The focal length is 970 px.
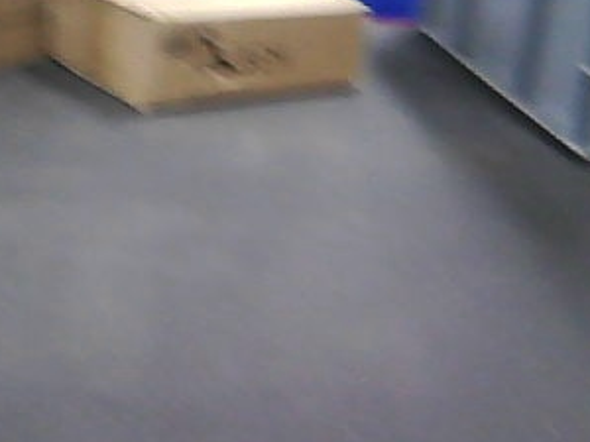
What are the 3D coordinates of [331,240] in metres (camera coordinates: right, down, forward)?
(0.024, 0.013, 0.625)

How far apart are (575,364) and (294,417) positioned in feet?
0.506

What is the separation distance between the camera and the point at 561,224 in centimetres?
66.3

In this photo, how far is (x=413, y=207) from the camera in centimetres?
68.4

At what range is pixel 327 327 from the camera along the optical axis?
1.703 ft

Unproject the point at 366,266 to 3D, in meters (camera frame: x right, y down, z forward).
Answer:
(0.044, 0.028, 0.593)

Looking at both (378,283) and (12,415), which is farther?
(378,283)

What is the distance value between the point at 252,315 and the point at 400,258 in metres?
0.120

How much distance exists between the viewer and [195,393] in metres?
0.452

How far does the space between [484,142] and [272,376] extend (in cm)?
41.3

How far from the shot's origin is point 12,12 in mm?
977

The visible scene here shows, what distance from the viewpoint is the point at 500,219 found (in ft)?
2.200

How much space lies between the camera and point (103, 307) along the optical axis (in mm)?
526

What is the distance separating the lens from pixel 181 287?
0.553 metres

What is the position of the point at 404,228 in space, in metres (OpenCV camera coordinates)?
(0.073, 0.005, 0.650)

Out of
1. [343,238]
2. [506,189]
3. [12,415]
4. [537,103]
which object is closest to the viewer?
[12,415]

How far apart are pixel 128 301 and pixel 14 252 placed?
3.77 inches

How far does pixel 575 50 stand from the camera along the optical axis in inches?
31.57

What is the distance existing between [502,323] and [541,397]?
0.073m

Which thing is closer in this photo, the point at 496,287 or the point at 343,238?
the point at 496,287

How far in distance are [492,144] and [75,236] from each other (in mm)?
371

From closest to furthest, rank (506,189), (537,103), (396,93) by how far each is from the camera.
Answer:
(506,189) < (537,103) < (396,93)

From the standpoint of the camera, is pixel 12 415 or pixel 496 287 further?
pixel 496 287
